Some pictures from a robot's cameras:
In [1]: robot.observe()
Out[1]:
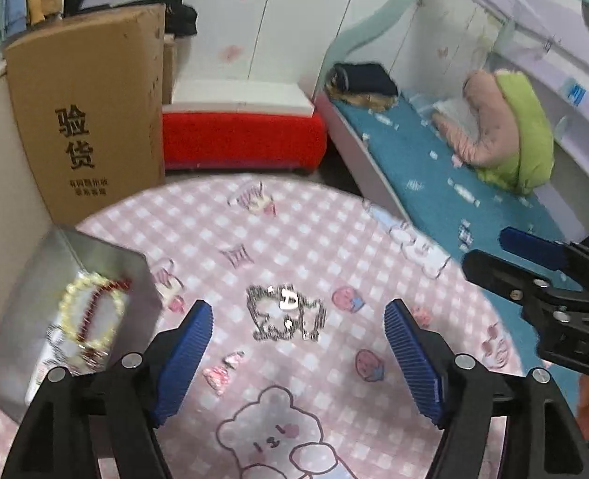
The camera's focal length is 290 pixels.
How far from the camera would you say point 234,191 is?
about 0.321 m

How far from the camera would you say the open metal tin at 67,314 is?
about 0.181 m

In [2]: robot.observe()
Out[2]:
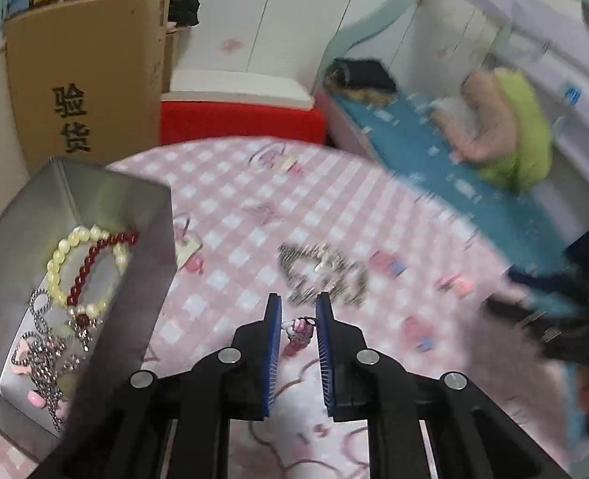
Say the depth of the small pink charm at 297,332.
about 0.132 m

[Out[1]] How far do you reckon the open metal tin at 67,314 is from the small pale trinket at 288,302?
about 0.199 m

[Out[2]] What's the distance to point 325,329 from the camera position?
about 0.094 m

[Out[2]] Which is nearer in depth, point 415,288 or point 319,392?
point 319,392

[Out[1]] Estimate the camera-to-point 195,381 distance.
about 0.189 m

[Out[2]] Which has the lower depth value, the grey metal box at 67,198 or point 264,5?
the grey metal box at 67,198

